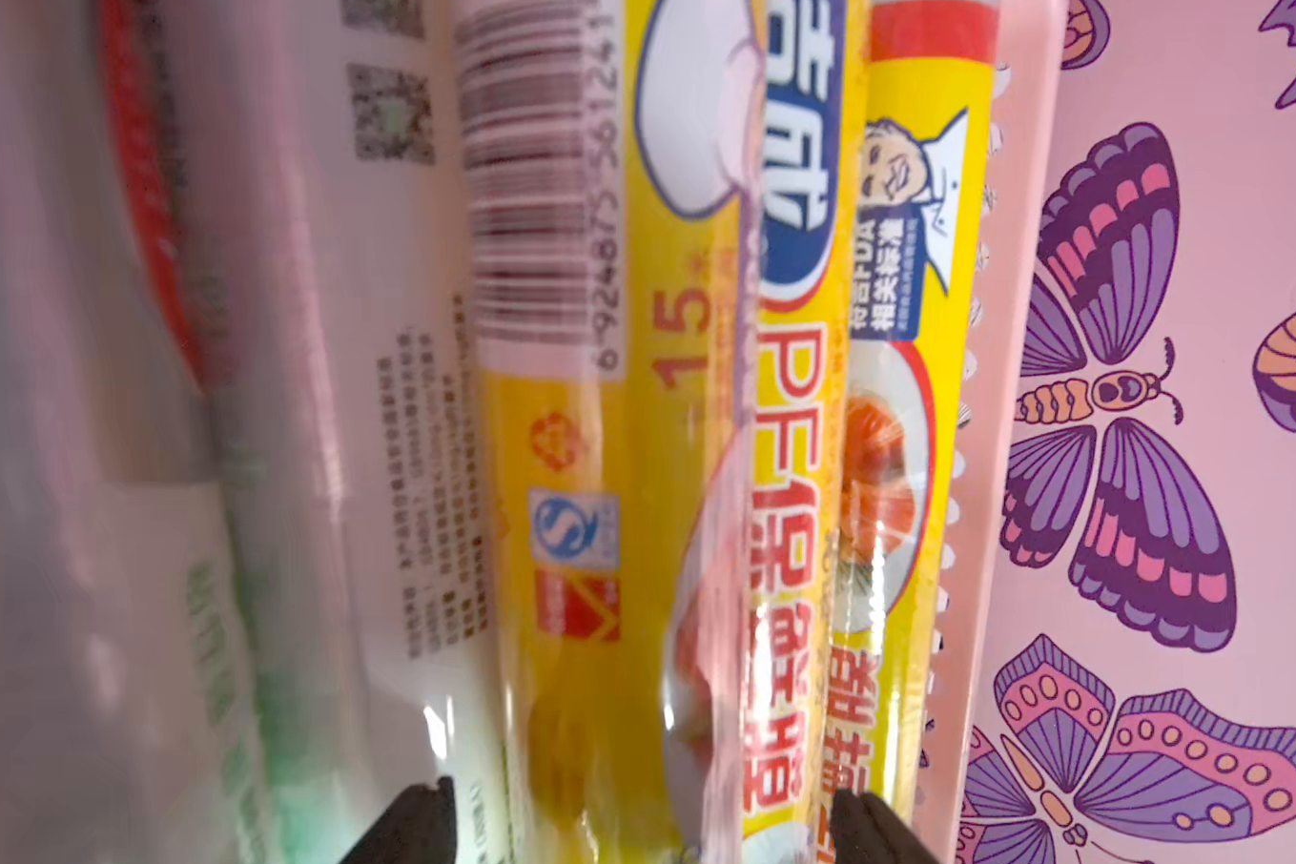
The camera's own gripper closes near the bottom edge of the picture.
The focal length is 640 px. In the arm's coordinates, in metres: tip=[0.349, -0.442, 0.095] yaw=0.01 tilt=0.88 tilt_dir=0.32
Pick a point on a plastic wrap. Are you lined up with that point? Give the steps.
Plastic wrap: pixel (609, 2)
Going straight down, the gripper lands at: (645, 824)
Offset right in the picture ≈ -0.007 m
Offset up in the picture ≈ 0.099 m
Picture right, in the arm's axes = (cos(yaw), sin(yaw)) = (cos(0.01), sin(0.01)) = (1.000, 0.010)
Picture up, in the arm's axes = (-sin(yaw), cos(yaw)) = (-0.010, 1.000)
Move = offset right × picture right + offset up × picture up = -0.007 × (1.000, 0.010) + 0.099 × (-0.010, 1.000) = (-0.008, 0.099) m
Target = tip + move = (0.349, -0.442) + (-0.008, 0.099) = (0.341, -0.343) m
Distance to move = √((-0.008)² + 0.099²) = 0.099 m
Lined up (within 0.02 m)? 0.099 ≥ 0.02, so no
